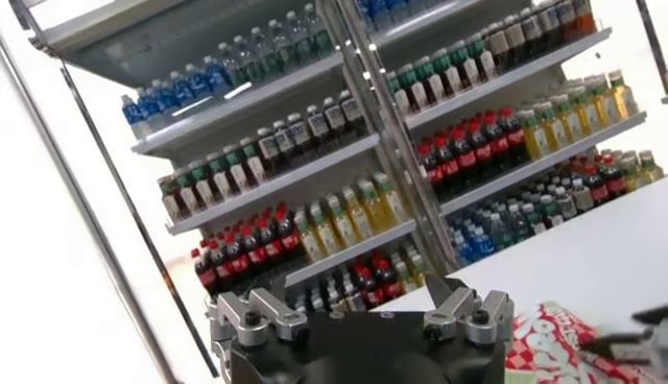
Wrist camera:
How far off is the spot at pixel (239, 25) from whoever took this picture?
Roughly 1.48 m.

What depth would a depth sensor at the camera report for the spot at pixel (339, 255)?
Roughly 1.31 m.

Camera distance of the spot at pixel (627, 142)?
Roughly 1.89 m.

need distance the spot at pixel (460, 224) to the spot at pixel (120, 163)
Roughly 1.76 m.

In three-dimensional space, how far apart are the spot at pixel (627, 142) and the spot at pixel (339, 255)?
Roughly 1.78 m.

